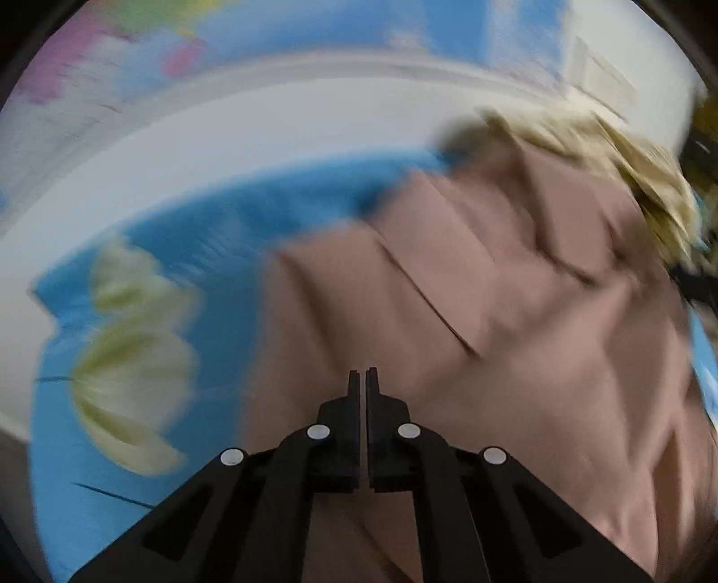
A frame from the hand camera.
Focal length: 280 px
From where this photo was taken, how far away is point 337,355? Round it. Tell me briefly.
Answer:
15 cm from the camera.
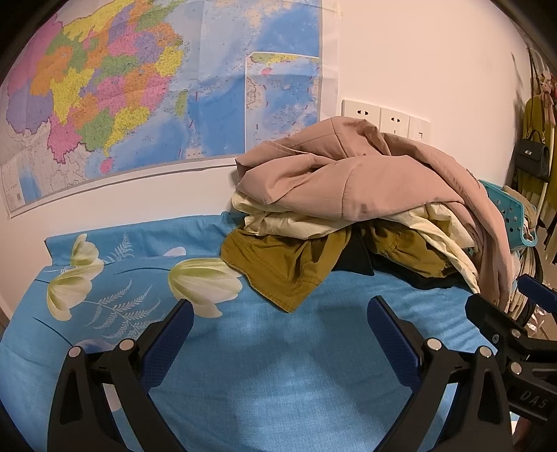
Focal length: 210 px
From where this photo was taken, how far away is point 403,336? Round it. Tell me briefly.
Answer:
7 cm from the camera.
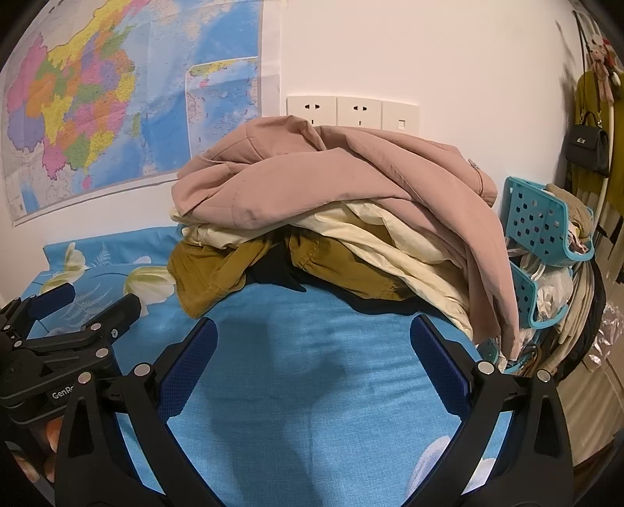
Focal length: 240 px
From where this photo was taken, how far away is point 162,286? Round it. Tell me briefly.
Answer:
33 cm from the camera.
